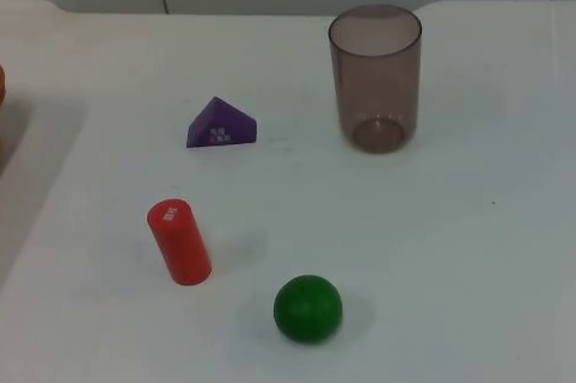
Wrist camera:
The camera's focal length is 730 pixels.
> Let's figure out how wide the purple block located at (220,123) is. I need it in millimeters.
37 mm
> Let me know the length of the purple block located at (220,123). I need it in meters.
0.052 m
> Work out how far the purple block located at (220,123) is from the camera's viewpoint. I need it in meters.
0.600 m
